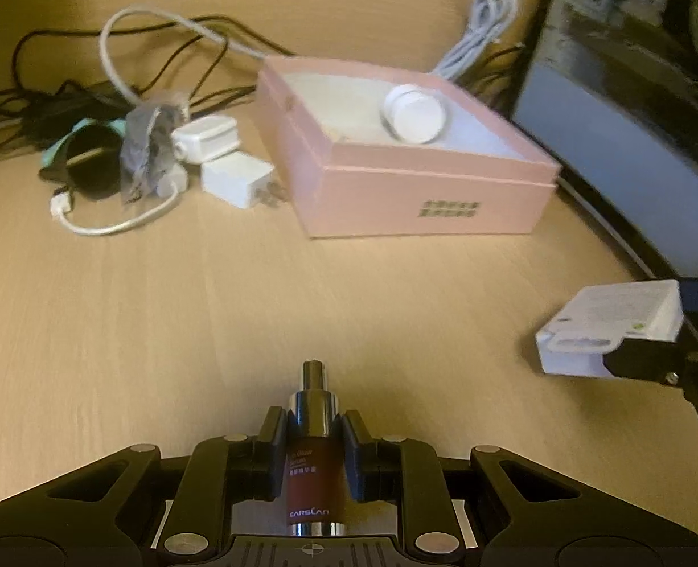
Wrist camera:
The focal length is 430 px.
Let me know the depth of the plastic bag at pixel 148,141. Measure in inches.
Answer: Estimated at 8.5 inches.
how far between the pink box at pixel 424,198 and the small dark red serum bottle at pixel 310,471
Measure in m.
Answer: My estimate is 0.200 metres.
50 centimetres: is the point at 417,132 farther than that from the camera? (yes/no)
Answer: No
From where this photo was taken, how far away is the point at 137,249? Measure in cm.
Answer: Maybe 23.5 centimetres.
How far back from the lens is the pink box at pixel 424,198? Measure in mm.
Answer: Looks like 277 millimetres.
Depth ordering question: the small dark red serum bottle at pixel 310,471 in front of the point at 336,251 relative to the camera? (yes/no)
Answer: Yes
